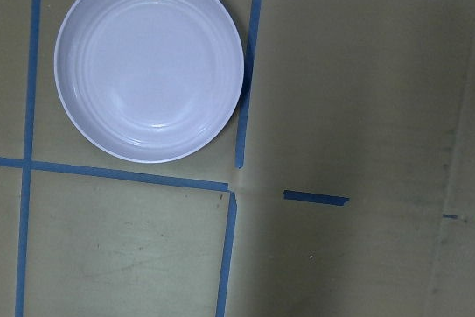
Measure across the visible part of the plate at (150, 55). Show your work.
Physical size ≈ 19.9 cm
Edge pixels: (54, 69), (242, 69)
Size in pixels = 242 − 54 = 188 px
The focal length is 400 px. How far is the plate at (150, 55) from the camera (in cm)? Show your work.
Distance = focal length × physical size ÷ size in pixels = 400 × 19.9 ÷ 188 = 42.3 cm
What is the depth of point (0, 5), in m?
0.444
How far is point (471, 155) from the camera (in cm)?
45.3
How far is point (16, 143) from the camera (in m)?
0.463
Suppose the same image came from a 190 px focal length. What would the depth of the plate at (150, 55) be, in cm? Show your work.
Distance = focal length × physical size ÷ size in pixels = 190 × 19.9 ÷ 188 = 20.1 cm
